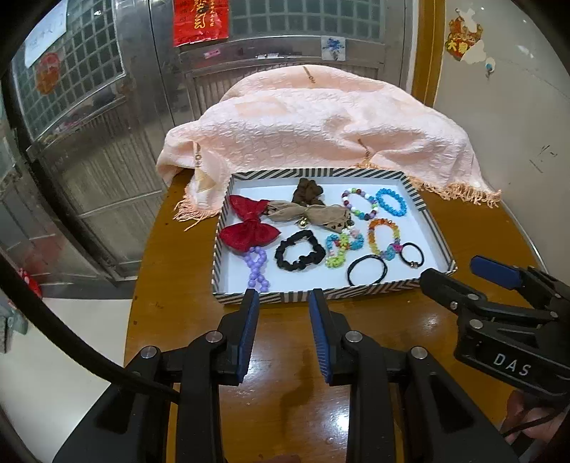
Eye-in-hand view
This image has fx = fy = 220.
1. In this picture, how far from the camera is the striped-rim white tray at 433,228 (centimeters)? Digits only.
29.5
2. Depth reading at the black scrunchie at 301,251 (centimeters)? Digits only.
30.8
3. Between pixel 302,421 and the tan bow at 310,213, which is further from where the shot was taken?
tan bow at 310,213
4. is the camera less than 14cm away from the red bow at 249,228
Answer yes or no.
no
5. Depth check: which is nearer the camera, pixel 399,177 or pixel 301,421?
pixel 301,421
6. How far from the camera would you say the brown scrunchie at 308,190 is (centimeters)? Digits only.
35.4
